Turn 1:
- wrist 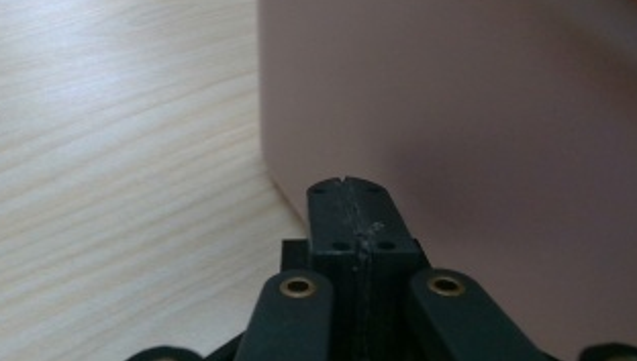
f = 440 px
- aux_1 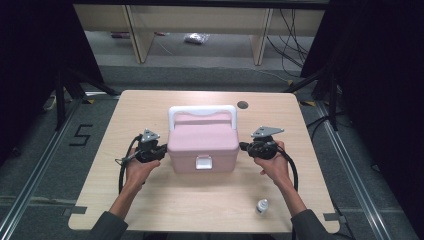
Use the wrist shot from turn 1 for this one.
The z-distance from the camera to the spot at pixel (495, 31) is 0.067 m.
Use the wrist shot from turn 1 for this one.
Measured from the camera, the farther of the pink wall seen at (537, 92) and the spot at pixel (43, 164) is the spot at pixel (43, 164).
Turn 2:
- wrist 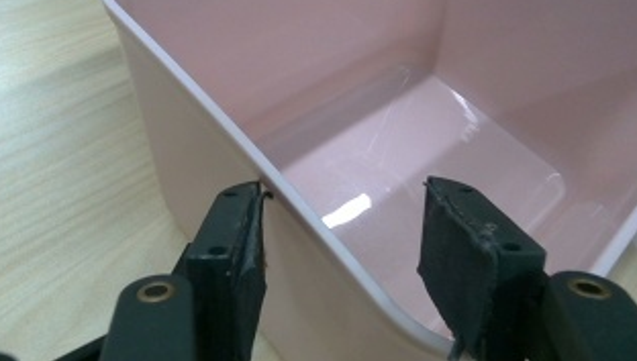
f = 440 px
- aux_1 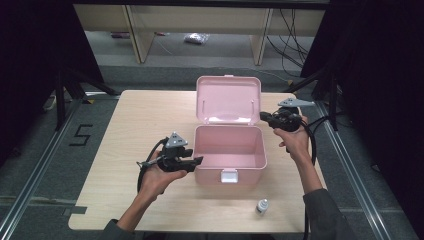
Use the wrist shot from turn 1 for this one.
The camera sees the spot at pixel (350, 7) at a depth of 0.088 m.
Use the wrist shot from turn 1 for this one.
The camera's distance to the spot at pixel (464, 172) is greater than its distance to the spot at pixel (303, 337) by 0.023 m.
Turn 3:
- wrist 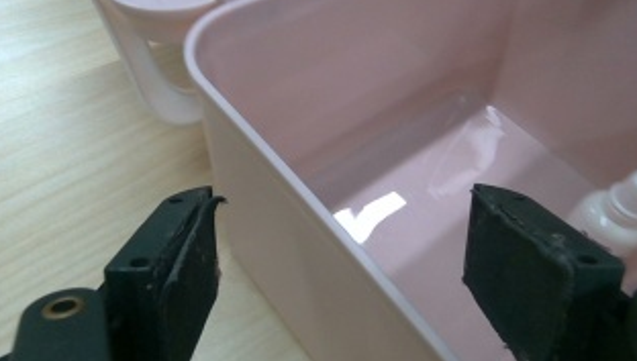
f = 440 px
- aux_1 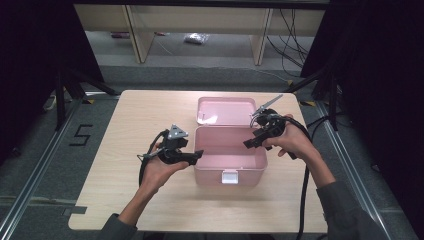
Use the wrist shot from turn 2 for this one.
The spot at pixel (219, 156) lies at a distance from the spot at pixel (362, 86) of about 0.194 m.
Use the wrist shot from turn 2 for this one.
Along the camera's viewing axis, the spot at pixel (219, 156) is 0.115 m out.
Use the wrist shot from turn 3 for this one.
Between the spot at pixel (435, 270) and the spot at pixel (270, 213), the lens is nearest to the spot at pixel (270, 213).
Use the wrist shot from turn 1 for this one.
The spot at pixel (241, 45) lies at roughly 0.227 m from the camera.
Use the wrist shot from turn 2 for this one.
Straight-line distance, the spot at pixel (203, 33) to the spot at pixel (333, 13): 0.079 m.
